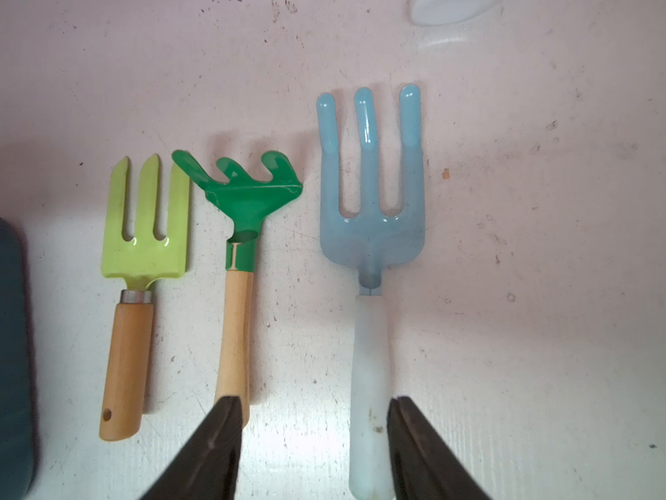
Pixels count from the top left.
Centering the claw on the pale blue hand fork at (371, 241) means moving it 3 cm to the right and 2 cm up.
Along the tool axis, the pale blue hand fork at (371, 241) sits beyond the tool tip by 9 cm.
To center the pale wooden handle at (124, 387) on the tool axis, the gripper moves 13 cm to the left and 7 cm down.
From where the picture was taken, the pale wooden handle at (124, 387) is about 18 cm away.
